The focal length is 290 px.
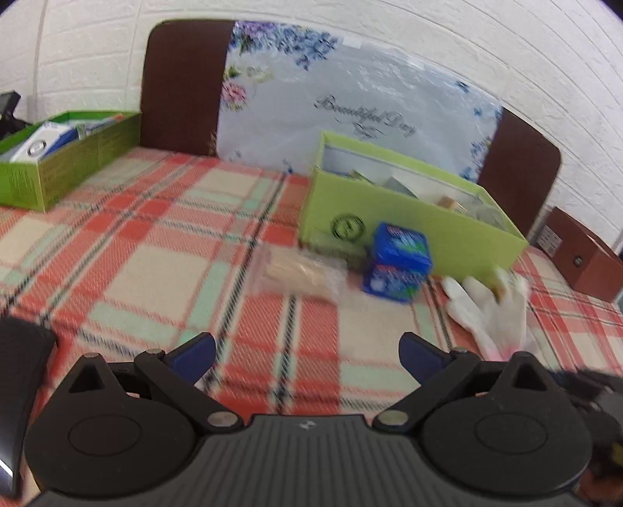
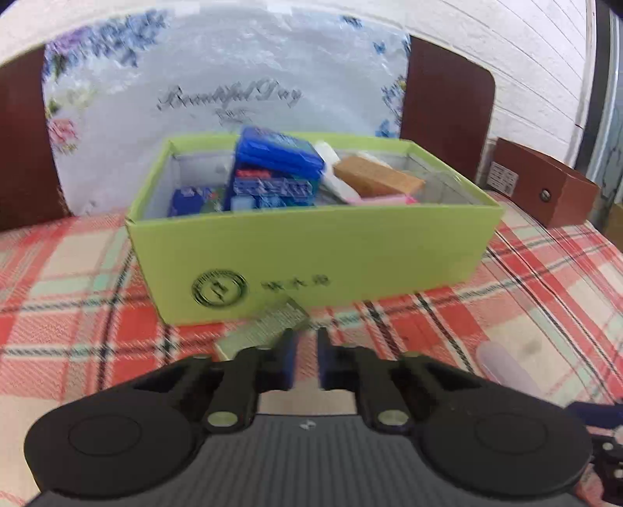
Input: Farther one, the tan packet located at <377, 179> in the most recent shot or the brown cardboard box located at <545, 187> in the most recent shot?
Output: The brown cardboard box
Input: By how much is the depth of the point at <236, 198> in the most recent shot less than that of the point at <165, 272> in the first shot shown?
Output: 7.5 centimetres
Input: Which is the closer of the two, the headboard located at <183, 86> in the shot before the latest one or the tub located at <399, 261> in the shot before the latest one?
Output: The tub
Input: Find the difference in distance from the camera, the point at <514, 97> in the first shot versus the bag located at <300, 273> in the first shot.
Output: Roughly 11.3 centimetres
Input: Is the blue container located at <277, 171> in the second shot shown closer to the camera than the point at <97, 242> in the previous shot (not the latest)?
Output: Yes
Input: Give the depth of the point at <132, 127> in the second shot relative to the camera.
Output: Roughly 26.7 centimetres
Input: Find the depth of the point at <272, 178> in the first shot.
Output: Roughly 43.4 centimetres
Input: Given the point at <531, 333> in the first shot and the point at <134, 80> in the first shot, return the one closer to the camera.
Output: The point at <531, 333> in the first shot
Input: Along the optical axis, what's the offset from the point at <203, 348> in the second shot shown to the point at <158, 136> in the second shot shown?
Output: Roughly 11.1 centimetres
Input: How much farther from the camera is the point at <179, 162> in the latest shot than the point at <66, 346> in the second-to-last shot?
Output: 10.4 centimetres
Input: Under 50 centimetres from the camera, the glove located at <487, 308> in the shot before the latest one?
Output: Yes
